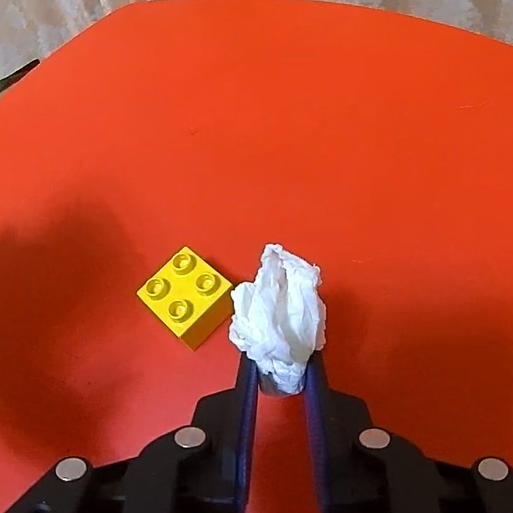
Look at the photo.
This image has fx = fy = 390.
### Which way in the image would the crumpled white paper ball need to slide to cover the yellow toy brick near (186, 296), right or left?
Left.

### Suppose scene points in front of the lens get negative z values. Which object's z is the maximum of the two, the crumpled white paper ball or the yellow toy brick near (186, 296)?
The crumpled white paper ball.

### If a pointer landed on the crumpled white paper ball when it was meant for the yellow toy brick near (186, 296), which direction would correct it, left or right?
Left.

